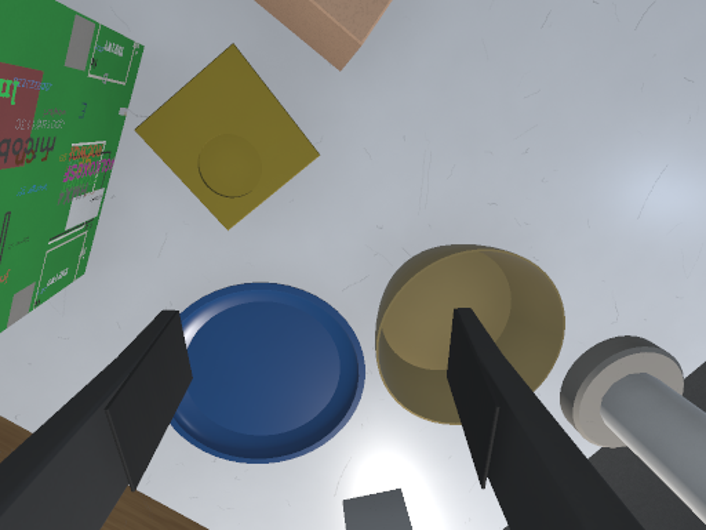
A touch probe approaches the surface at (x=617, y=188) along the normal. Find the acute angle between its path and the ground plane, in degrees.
90 deg.
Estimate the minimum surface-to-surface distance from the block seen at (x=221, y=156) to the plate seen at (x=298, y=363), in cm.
3.9 cm.
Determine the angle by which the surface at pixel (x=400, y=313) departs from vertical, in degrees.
90 deg.
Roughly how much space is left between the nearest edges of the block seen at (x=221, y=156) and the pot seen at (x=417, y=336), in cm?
8.1 cm.
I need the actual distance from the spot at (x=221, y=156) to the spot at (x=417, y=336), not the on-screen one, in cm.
17.2 cm.
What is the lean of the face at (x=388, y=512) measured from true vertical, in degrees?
0 deg.
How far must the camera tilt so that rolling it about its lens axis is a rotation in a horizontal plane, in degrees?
20 deg.
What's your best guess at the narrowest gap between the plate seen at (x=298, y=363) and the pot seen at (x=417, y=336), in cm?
1.3 cm.
